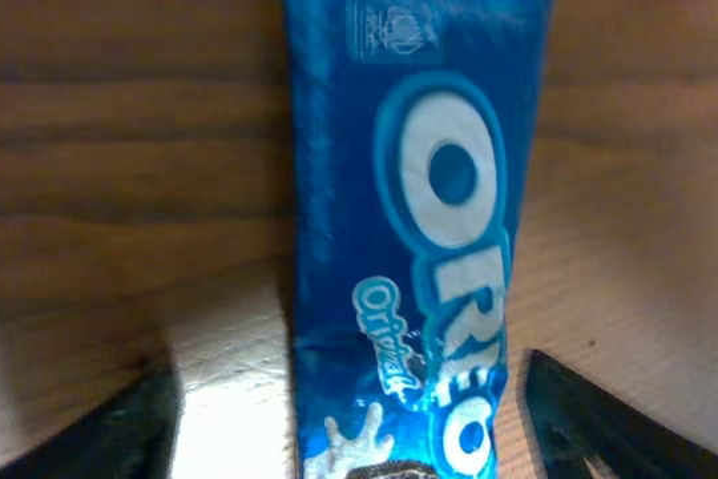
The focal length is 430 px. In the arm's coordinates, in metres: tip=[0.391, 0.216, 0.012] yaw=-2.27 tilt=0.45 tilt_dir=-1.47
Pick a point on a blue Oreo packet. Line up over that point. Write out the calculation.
Blue Oreo packet: pixel (419, 240)
Going straight down, the gripper lands at: (340, 395)
Gap right in the picture: about 0.014 m
Gap up in the picture: about 0.036 m
Picture right, in the arm's axes = (cos(yaw), sin(yaw)) = (cos(-2.27), sin(-2.27)) = (-0.644, -0.765)
Picture up, in the arm's axes = (-sin(yaw), cos(yaw)) = (0.765, -0.644)
Move = gap right * picture right + gap up * picture up = 0.014 * (-0.644, -0.765) + 0.036 * (0.765, -0.644) = (0.019, -0.034) m
New position = tip + move = (0.391, 0.216) + (0.019, -0.034) = (0.410, 0.182) m
Distance to move = sqrt(0.019^2 + (-0.034)^2) = 0.039 m
Lined up before moving (within 0.02 m)? 0.039 >= 0.02, so no
